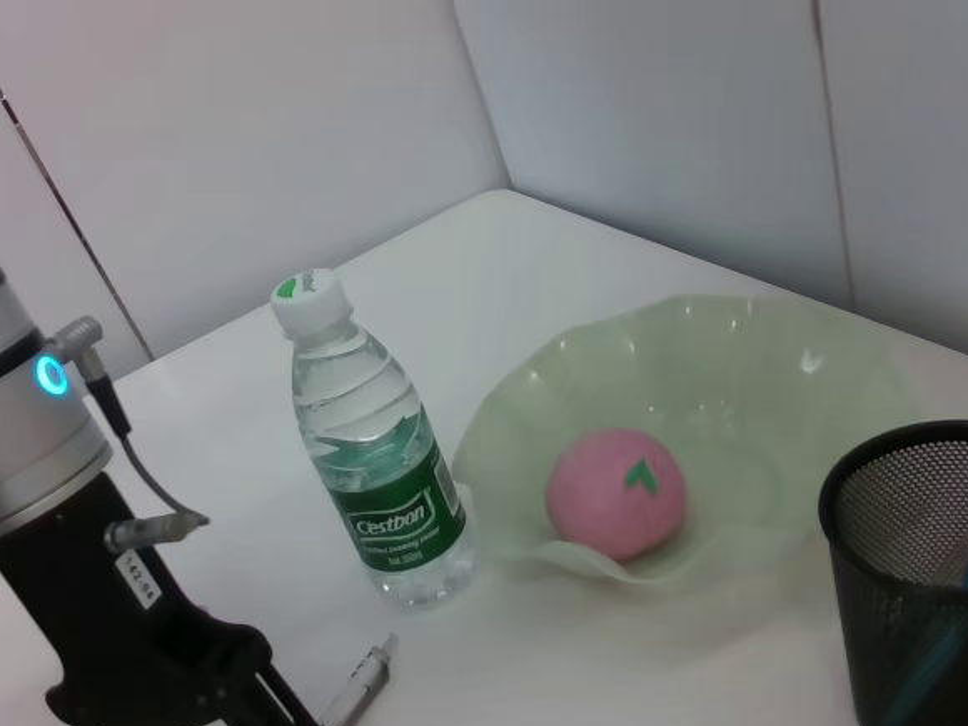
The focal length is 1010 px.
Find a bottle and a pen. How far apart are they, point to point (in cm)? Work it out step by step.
Bottle: at (373, 453), depth ~ 46.5 cm
Pen: at (357, 691), depth ~ 47.2 cm
Gap in the image plane ~ 11.2 cm
Depth gap = 47.2 - 46.5 = 0.7 cm
Total distance = sqrt(gap in the image plane**2 + depth gap**2) = sqrt(11.2**2 + 0.7**2) = 11.2 cm
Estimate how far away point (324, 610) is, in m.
0.539
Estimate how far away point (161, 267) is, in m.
0.879
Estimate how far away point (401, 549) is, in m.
0.490
